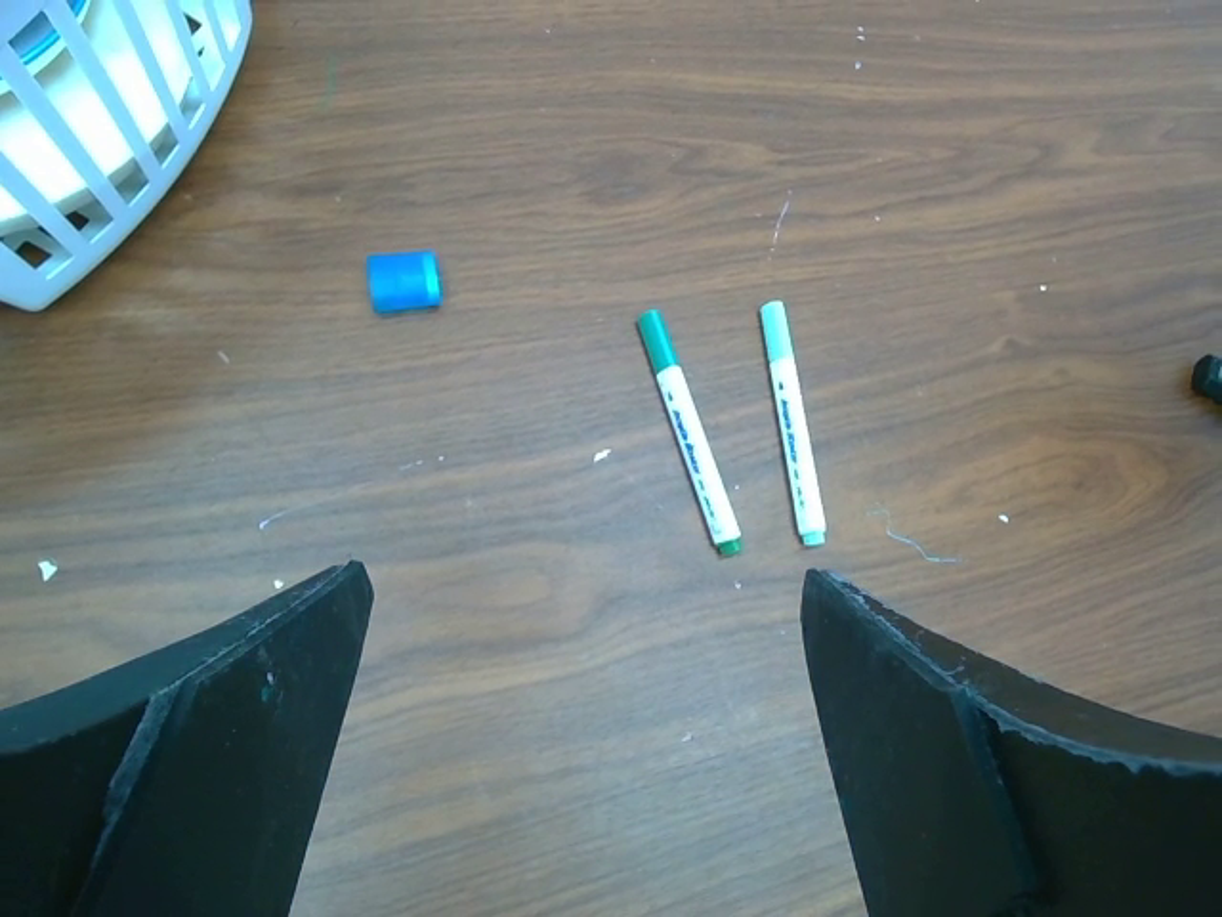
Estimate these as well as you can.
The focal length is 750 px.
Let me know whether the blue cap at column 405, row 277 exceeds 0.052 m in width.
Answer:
No
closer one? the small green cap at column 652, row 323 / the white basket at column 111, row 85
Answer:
The white basket
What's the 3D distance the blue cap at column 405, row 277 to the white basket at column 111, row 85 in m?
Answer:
0.121 m
